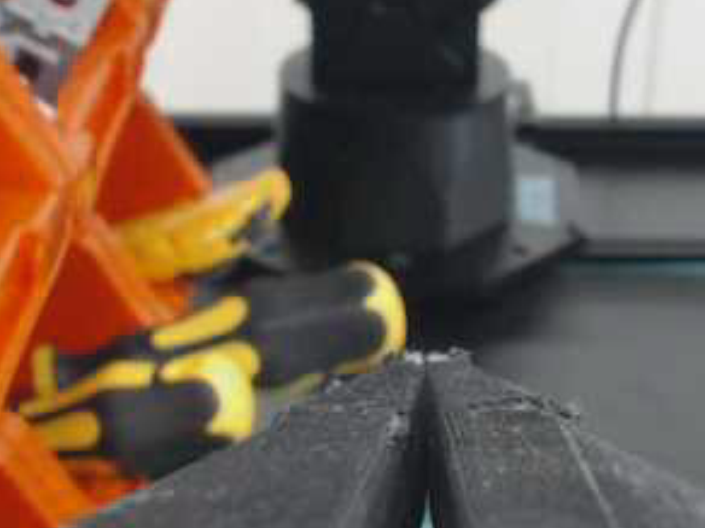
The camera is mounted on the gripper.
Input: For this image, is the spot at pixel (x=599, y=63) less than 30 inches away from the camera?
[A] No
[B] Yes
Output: [A]
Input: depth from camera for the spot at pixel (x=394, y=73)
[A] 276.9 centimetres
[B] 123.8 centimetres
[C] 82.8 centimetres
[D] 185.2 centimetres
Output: [C]
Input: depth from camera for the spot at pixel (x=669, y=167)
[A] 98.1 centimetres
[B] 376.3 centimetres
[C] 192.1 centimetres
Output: [A]
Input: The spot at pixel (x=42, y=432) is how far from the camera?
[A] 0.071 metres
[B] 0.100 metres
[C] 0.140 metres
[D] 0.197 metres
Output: [C]
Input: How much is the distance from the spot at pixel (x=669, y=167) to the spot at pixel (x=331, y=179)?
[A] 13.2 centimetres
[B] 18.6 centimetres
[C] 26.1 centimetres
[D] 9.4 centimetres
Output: [C]
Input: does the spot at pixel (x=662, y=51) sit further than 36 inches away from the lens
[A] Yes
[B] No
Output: [A]
